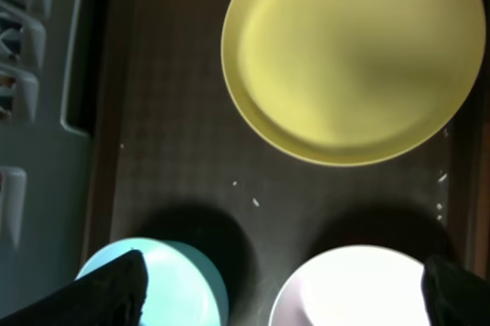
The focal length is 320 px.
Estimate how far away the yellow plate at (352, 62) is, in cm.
22.6
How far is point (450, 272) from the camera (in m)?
0.081
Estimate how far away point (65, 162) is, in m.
0.260
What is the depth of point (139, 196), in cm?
27.3
